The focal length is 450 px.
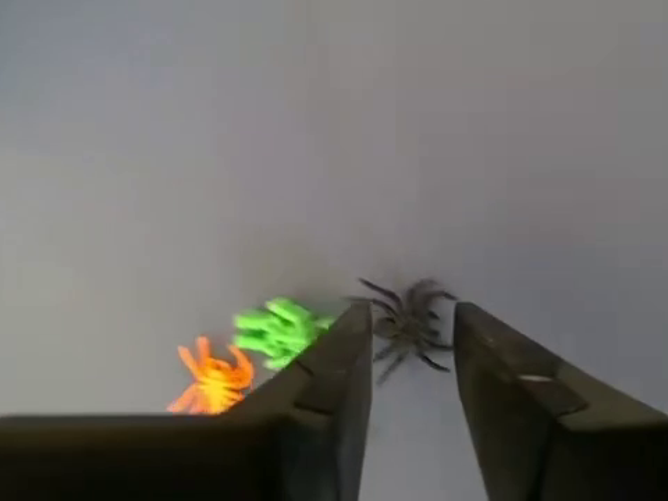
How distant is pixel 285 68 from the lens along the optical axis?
13.5 cm

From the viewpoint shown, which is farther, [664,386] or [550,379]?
[664,386]

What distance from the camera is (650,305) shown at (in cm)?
10.2

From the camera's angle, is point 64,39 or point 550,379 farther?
point 64,39

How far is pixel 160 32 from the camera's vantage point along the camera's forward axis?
151mm

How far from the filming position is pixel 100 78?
0.16 meters

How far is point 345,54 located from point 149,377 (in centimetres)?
12.5

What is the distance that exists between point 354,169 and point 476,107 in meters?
0.04

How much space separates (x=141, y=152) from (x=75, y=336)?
0.07 m

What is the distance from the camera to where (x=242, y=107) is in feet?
0.46

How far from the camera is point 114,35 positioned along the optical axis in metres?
0.16

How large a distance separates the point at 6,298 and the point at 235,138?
0.12 m

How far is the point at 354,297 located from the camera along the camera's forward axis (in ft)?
0.43

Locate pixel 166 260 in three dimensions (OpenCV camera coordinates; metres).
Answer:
(-0.055, 0.003, 0.156)

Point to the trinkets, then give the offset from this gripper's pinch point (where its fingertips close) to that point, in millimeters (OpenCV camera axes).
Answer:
(276,331), offset (-36, 6, 24)

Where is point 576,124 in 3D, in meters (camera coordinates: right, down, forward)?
(0.060, -0.031, 0.105)

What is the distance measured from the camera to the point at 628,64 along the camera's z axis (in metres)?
0.10
